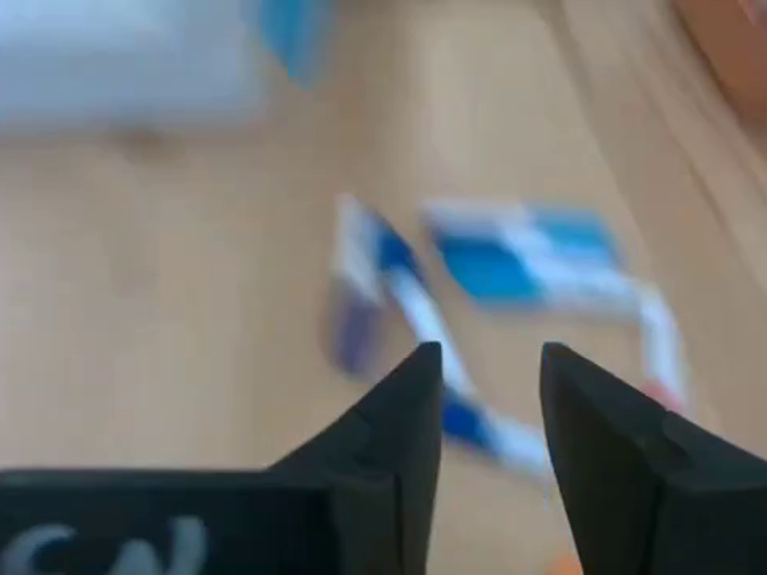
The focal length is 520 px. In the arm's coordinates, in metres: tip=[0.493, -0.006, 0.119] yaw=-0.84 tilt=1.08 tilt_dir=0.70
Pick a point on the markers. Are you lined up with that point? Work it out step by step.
Markers: at (409, 304)
Where the gripper would land if lowered straight down: (448, 529)
Gap right in the picture: about -0.018 m
Gap up in the picture: about 0.095 m
Picture right, in the arm's axes = (cos(yaw), sin(yaw)) = (cos(-0.84), sin(-0.84)) = (0.667, -0.745)
Picture up, in the arm's axes = (-sin(yaw), cos(yaw)) = (0.745, 0.667)
Move = gap right * picture right + gap up * picture up = -0.018 * (0.667, -0.745) + 0.095 * (0.745, 0.667) = (0.059, 0.077) m
Target = tip + move = (0.493, -0.006) + (0.059, 0.077) = (0.552, 0.071) m
Length of the move = sqrt(0.059^2 + 0.077^2) = 0.097 m
Lined up (within 0.02 m)? 0.097 >= 0.02, so no
